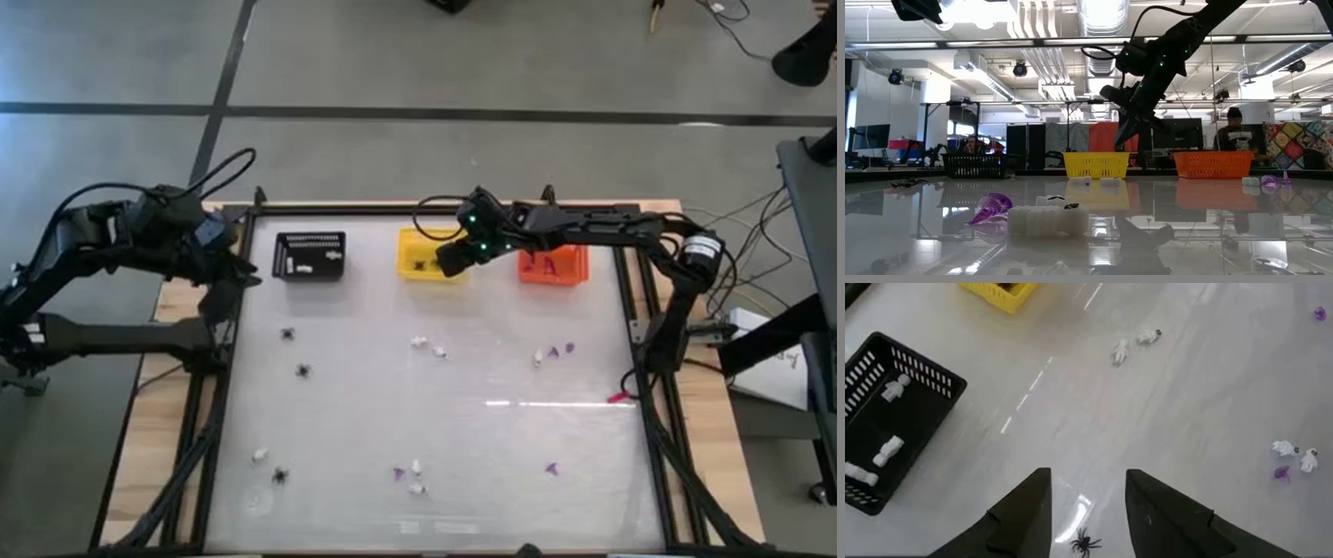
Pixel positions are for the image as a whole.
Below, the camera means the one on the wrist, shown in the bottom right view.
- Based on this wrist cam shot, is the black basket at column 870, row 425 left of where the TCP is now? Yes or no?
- yes
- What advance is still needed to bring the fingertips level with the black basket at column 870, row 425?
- 257 millimetres
